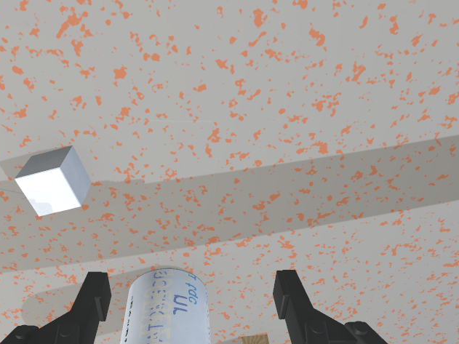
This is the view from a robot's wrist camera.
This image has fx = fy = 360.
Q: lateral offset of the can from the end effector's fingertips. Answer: 0.018 m left
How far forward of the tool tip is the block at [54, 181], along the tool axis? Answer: 0.070 m
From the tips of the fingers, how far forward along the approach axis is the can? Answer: 0.036 m
